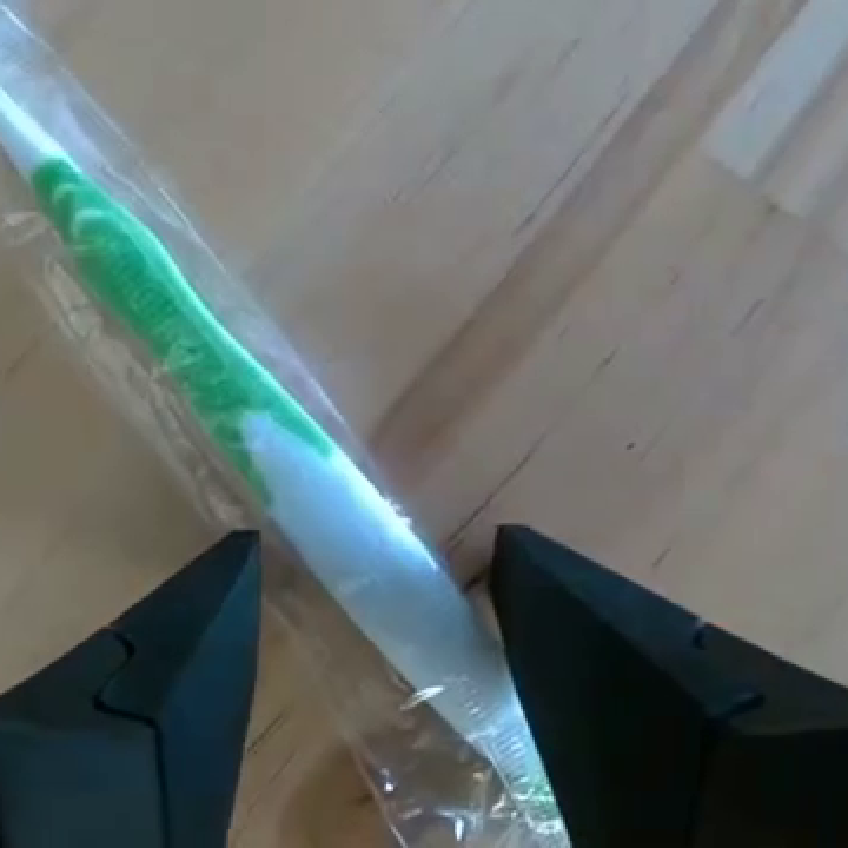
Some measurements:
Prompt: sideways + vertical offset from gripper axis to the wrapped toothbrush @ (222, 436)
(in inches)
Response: 0.9 in left and 0.8 in up.

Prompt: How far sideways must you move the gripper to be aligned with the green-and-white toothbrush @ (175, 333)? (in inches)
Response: 1.1 in left.

